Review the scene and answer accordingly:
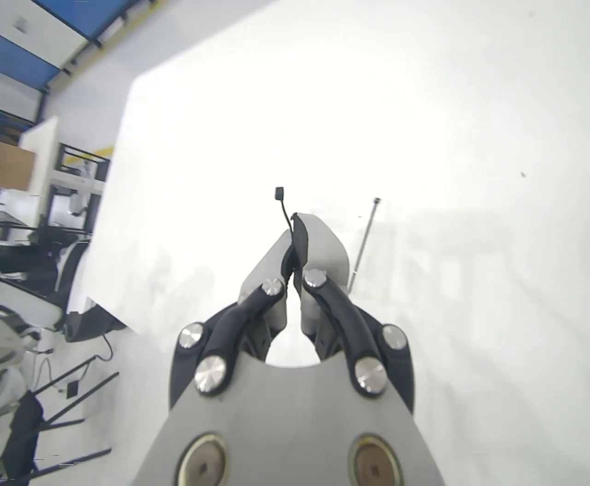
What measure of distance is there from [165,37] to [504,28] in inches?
93.63

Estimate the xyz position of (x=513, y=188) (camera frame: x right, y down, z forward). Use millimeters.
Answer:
(159, -35, 153)

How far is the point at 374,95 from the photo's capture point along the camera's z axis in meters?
0.215

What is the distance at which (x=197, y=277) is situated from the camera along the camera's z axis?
0.325 m

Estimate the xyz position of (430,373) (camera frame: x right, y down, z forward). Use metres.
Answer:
(0.105, 0.109, 0.165)

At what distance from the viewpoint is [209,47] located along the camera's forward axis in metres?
0.390

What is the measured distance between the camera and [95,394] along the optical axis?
184.3cm

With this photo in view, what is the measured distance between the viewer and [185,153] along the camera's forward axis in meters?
0.379

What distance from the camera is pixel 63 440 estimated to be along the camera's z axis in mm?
2015

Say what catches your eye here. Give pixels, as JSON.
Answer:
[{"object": "thin black zip tie", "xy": [281, 202]}]

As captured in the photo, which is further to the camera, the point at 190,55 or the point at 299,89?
the point at 190,55

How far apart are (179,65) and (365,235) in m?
0.538

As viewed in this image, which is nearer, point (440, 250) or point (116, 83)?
point (440, 250)

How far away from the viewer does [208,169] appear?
13.49 inches

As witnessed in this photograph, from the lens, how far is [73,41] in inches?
83.92

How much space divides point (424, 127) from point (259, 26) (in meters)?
0.322

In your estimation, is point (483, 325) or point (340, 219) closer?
point (483, 325)

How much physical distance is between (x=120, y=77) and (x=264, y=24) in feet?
8.223
